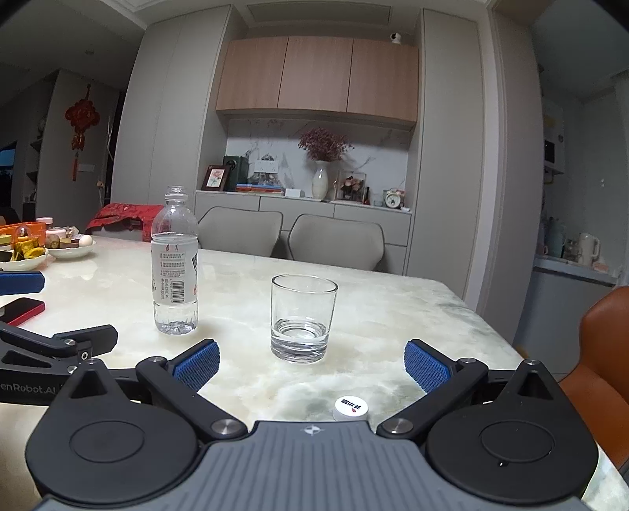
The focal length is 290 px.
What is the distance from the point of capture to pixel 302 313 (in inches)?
11.59

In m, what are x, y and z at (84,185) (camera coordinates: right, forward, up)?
(-2.634, 2.488, 0.991)

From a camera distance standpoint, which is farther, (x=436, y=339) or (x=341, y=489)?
(x=436, y=339)

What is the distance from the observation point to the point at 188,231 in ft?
1.010

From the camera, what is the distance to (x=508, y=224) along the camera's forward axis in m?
1.178

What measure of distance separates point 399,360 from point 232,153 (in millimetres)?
1928

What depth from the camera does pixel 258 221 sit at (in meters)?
1.437

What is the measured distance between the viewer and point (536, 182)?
3.638 ft

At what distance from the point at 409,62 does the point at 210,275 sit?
1.702 metres

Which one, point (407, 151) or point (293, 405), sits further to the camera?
point (407, 151)

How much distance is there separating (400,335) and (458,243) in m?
1.283

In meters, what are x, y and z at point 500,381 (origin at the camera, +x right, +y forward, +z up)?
(0.062, 0.079, -0.037)

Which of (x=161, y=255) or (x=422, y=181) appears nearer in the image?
(x=161, y=255)

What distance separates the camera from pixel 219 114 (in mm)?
1662

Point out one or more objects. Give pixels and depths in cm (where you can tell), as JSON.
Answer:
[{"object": "uncapped clear plastic water bottle", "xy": [174, 261]}, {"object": "glass tumbler", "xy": [303, 318]}, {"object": "red phone", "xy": [24, 311]}, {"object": "white cap", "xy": [351, 408], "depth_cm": 22.2}, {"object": "orange chair", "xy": [602, 362]}]

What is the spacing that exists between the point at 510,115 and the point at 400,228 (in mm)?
874

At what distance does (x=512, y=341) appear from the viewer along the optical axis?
50.24 inches

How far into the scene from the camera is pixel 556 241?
152.5 cm
